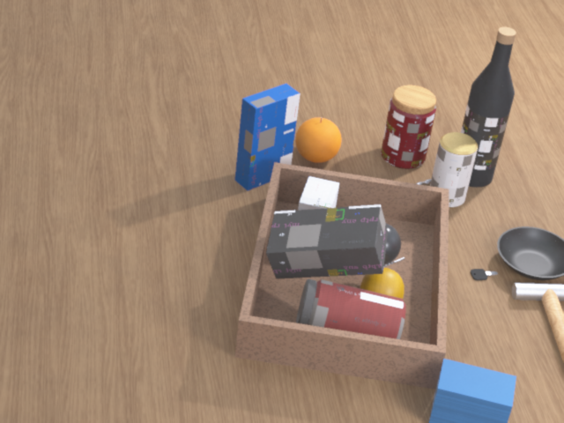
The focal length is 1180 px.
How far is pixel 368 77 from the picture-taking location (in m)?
2.405

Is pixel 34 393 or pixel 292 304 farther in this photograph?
pixel 292 304

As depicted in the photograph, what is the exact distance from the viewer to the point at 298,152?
217.1 centimetres

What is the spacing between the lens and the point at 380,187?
1.998 m

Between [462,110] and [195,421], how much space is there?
986 mm

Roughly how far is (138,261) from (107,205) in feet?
0.500

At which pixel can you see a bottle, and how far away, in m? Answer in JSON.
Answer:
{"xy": [490, 109], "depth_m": 2.037}

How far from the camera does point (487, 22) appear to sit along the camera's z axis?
2646 millimetres

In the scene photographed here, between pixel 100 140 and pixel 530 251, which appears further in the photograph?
pixel 100 140

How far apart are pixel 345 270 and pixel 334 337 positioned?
0.428 ft

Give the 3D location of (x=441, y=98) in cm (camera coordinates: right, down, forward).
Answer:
(32.2, -22.8, 237.1)

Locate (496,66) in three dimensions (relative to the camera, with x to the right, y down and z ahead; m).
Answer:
(0.366, -0.247, 2.011)

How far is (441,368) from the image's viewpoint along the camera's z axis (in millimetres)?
1657

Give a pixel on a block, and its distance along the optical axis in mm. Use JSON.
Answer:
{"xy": [471, 395], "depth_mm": 1622}

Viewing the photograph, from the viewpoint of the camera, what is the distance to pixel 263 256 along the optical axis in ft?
6.176

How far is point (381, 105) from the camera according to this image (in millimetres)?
2328

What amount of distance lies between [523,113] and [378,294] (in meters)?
0.764

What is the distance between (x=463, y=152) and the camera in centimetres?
200.8

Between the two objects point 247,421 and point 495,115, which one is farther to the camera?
point 495,115
